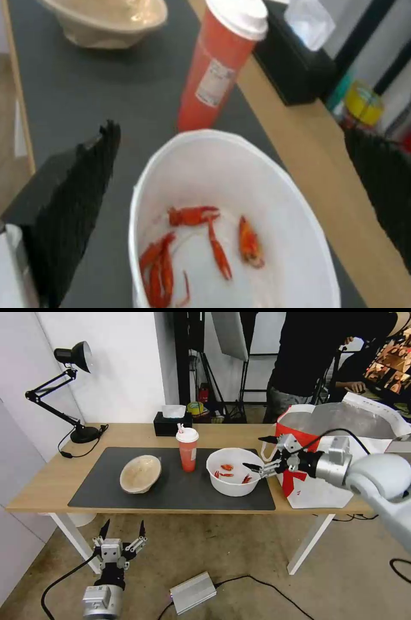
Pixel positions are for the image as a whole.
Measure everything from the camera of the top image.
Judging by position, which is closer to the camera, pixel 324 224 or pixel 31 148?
pixel 31 148

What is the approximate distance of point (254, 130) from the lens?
1.804 feet

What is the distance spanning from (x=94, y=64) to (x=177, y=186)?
243mm

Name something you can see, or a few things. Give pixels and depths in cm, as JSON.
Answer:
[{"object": "white bowl", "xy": [235, 236], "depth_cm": 39.5}]

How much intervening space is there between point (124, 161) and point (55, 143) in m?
0.09

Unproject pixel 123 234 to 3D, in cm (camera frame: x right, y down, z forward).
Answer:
(-10.1, 7.4, 34.6)

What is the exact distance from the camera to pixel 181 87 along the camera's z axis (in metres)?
0.53

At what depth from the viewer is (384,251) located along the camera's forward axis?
0.52 metres

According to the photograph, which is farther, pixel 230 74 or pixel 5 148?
pixel 5 148

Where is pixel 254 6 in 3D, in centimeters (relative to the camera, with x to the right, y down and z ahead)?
(6.3, -14.2, 34.4)

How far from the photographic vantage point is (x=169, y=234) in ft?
1.14

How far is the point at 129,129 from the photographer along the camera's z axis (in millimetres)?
433

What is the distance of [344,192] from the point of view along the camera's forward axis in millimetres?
570

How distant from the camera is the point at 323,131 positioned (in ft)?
2.17

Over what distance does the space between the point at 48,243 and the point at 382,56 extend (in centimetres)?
127.4

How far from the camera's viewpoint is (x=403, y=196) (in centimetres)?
9.2

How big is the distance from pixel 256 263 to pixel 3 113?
3.865ft

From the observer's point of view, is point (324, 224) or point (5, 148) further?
point (5, 148)
